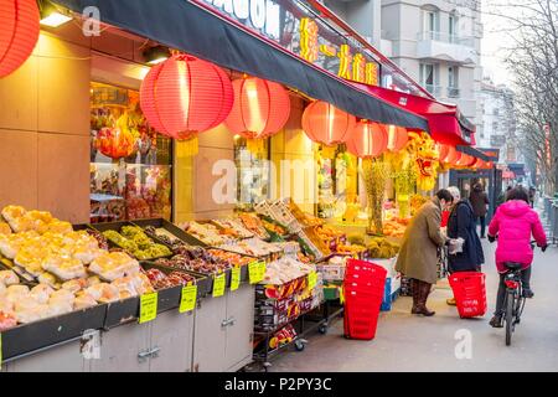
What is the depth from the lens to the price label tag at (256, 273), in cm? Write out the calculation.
Edge pixels: (256, 260), (256, 283)
Actual span across the line of sight ≈ 23.0 cm
Apparent span = 283 - 260 = 23 px
Focal length ≈ 630 px
Depth = focal length * actual span / apparent span = 630 * 23.0 / 23 = 630.0 cm
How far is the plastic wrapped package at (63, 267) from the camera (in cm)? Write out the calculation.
Edge pixels: (44, 259), (85, 275)
Actual span across the line of sight ≈ 32.9 cm
Apparent span = sqrt((85 - 44)^2 + (275 - 259)^2) = 44 px
Depth = focal length * actual span / apparent span = 630 * 32.9 / 44 = 471.1 cm
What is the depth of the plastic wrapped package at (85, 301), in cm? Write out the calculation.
Edge pixels: (73, 303), (97, 303)
Actual span across the line of sight ≈ 16.2 cm
Apparent span = 97 - 73 = 24 px
Depth = focal length * actual span / apparent span = 630 * 16.2 / 24 = 425.2 cm
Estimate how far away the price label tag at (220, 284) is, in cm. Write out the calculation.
Edge pixels: (220, 273), (218, 297)
Actual span across the line of sight ≈ 21.2 cm
Apparent span = sqrt((220 - 218)^2 + (297 - 273)^2) = 24 px
Depth = focal length * actual span / apparent span = 630 * 21.2 / 24 = 556.5 cm
